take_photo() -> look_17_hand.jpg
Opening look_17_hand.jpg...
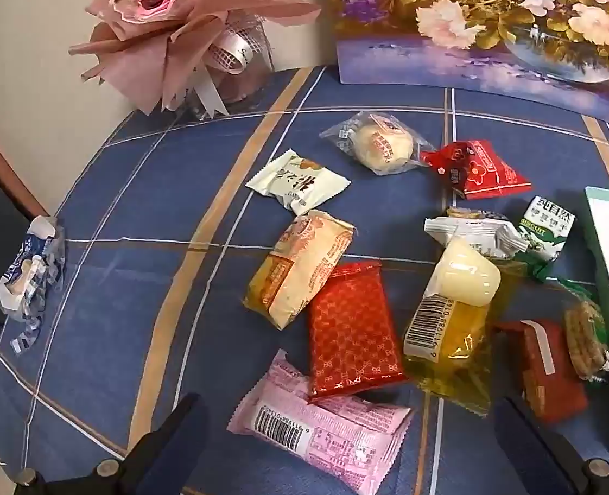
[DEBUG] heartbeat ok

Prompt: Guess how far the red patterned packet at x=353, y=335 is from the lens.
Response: About 8.2 inches

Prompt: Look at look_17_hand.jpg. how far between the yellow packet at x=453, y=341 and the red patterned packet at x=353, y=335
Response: About 2.6 inches

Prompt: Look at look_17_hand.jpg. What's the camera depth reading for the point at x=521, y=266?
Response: About 7.7 inches

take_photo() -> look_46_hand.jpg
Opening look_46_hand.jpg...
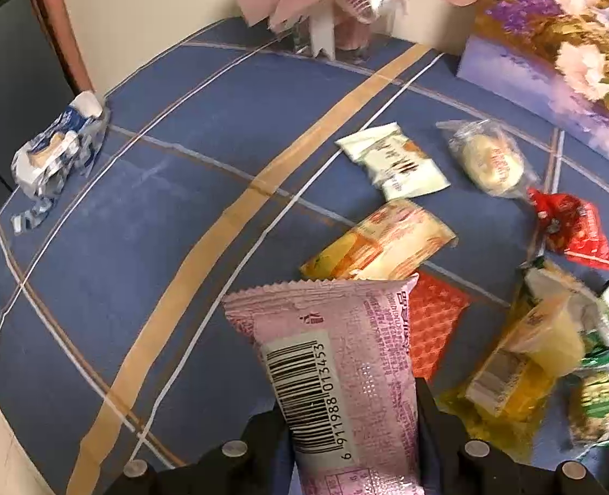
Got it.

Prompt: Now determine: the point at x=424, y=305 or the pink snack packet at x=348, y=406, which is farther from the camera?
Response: The point at x=424, y=305

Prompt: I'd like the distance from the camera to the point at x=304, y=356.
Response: About 3.4 inches

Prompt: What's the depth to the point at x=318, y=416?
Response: About 3.2 inches

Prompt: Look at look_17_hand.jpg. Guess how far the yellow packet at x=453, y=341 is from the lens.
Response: About 6.8 inches

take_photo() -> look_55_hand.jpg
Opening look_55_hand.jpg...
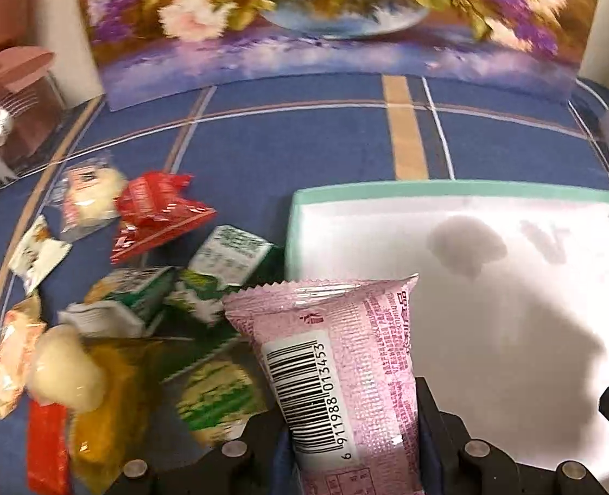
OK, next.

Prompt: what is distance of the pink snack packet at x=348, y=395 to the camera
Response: About 3.2 inches

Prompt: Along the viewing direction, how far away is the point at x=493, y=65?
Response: About 11.6 inches

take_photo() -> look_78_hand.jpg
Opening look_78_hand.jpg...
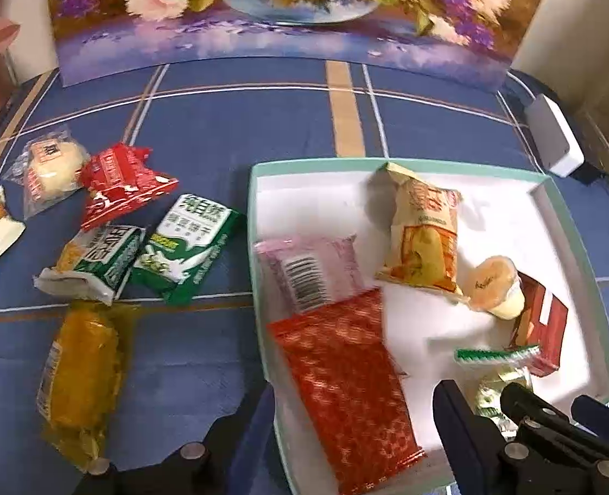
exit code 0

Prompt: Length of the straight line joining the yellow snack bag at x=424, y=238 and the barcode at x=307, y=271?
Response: About 3.1 inches

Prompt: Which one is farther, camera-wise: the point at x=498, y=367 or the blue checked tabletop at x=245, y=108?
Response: The blue checked tabletop at x=245, y=108

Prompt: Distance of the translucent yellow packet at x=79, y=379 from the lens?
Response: About 6.0 inches

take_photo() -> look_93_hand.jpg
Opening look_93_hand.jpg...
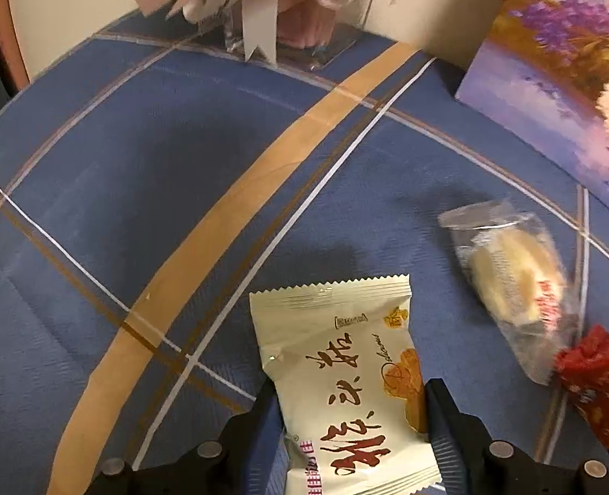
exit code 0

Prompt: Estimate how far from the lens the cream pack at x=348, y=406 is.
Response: About 3.9 inches

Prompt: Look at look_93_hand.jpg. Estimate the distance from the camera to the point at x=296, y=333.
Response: About 4.7 inches

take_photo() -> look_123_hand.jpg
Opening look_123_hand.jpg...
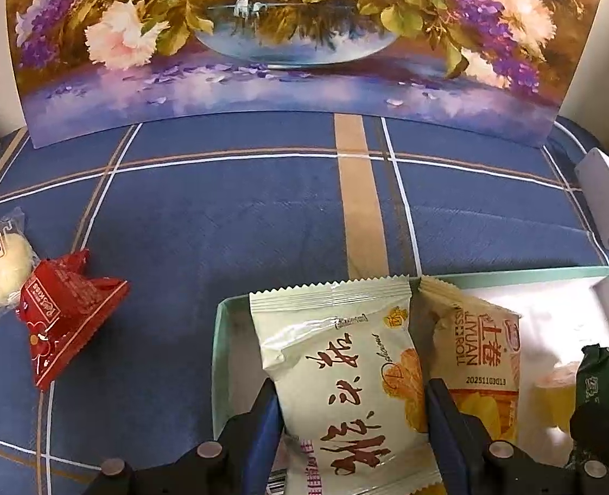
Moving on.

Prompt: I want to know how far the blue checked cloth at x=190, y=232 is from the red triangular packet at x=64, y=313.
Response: About 3.9 inches

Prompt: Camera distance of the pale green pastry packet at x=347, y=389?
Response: About 4.1 inches

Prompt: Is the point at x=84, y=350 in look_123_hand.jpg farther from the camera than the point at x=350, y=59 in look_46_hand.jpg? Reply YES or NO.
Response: NO

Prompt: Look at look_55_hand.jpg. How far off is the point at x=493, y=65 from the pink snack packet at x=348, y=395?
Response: About 15.1 inches

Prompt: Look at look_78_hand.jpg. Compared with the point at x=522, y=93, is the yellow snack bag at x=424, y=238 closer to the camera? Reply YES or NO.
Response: YES

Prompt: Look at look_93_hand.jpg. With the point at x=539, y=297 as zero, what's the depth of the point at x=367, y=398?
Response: About -1.0 inches

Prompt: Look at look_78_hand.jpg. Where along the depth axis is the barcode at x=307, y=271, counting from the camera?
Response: About 7.6 inches

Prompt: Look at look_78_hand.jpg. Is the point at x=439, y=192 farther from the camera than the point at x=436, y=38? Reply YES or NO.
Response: NO

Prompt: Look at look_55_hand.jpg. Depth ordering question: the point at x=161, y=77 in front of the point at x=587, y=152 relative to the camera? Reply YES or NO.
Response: NO

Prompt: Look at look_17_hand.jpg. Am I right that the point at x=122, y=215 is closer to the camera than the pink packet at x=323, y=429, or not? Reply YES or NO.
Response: NO

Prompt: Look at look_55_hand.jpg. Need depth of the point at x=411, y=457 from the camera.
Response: About 3.0 inches

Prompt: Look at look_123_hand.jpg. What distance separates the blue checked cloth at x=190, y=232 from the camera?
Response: About 8.5 inches

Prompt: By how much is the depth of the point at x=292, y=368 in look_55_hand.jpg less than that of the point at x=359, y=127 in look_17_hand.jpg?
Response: 8.6 inches

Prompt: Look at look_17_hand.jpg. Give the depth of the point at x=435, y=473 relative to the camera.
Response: About 6.4 inches

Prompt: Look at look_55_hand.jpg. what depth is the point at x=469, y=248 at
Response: About 8.1 inches

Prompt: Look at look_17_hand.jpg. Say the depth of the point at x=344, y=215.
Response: About 11.8 inches

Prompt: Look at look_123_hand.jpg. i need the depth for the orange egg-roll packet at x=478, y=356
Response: About 5.0 inches

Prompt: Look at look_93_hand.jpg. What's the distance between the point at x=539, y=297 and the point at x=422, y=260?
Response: About 2.8 inches

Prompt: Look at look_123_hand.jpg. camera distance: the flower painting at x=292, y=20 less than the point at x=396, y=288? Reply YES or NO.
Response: NO

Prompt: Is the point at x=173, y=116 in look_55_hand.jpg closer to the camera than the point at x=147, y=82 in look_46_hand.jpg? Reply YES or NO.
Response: YES

